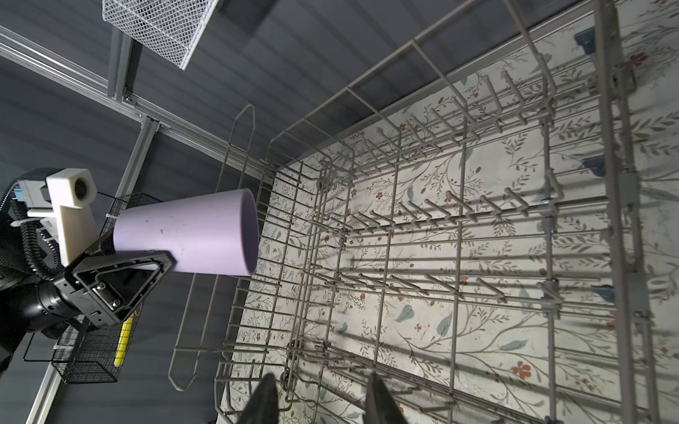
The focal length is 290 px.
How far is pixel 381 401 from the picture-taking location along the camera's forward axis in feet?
0.26

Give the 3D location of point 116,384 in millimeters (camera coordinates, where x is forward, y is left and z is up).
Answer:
(656, 546, -397)

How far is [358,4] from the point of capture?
44.6 cm

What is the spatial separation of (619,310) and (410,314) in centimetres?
28.3

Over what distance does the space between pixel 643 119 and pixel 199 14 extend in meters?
0.48

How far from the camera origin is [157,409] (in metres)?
0.70

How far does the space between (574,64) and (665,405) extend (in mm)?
329

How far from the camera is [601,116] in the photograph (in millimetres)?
183

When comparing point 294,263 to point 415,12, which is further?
point 294,263

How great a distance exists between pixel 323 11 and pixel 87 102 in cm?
64.9

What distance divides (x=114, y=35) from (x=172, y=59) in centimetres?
24.2

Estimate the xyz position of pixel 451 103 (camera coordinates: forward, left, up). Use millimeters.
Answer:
(488, -178, 163)

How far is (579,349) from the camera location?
277 millimetres

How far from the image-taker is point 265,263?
0.80m

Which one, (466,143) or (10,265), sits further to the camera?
(466,143)

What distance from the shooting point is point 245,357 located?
72.1cm

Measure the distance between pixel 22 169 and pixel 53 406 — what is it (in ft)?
1.63

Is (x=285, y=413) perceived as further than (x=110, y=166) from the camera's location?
No

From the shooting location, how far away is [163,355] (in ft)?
2.40

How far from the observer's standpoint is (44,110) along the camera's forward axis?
0.63 meters

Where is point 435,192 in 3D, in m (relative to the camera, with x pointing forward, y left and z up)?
(0.453, -0.144, 0.027)

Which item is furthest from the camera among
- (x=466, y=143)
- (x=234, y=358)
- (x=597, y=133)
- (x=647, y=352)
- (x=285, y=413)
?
(x=234, y=358)

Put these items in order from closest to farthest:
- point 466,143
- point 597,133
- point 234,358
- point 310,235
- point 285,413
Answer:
point 597,133, point 466,143, point 285,413, point 310,235, point 234,358
